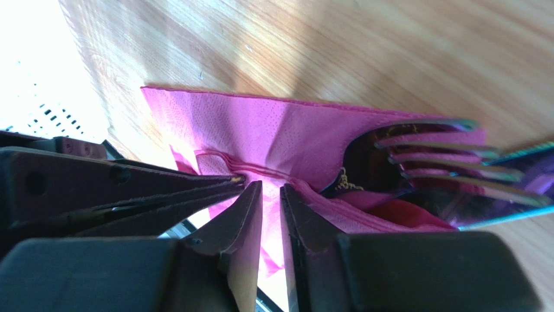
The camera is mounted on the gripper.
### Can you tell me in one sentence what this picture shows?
A black gripper reaches over bright pink material on a wooden surface, with a shiny pronged object like a fork to the right.

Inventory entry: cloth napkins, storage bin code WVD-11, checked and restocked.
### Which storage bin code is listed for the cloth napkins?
The storage bin code is WVD-11.

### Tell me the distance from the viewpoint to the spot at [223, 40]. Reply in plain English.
That's 120 millimetres.

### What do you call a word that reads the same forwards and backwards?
It is called a palindrome.

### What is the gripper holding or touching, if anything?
It seems to be at a fold of the pink material, though it's hard to tell whether it has a firm hold.

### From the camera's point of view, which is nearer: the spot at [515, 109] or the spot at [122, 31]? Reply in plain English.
The closer one is the spot at [515, 109].

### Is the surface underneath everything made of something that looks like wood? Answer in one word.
Yes

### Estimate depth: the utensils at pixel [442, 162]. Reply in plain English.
88 millimetres or so.

